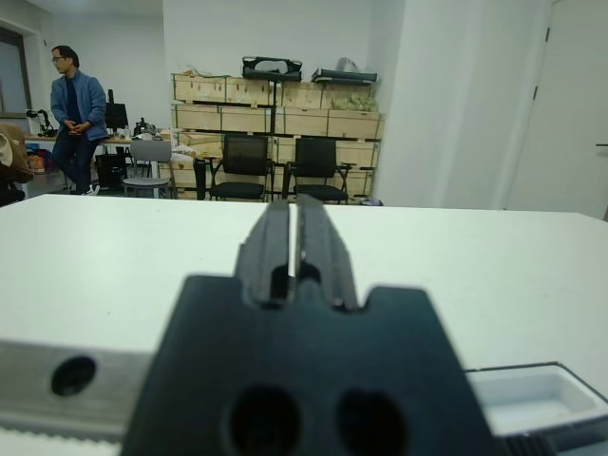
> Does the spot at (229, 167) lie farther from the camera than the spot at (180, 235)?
Yes.
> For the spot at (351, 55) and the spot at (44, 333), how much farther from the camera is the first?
Roughly 234 centimeters farther from the camera.
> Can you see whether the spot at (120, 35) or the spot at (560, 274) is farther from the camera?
That would be the spot at (120, 35).
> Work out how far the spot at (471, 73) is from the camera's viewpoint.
I'd say 204 centimeters.
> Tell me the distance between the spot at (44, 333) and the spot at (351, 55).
The distance is about 298 centimeters.
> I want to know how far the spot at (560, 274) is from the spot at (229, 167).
It comes to 194 centimeters.
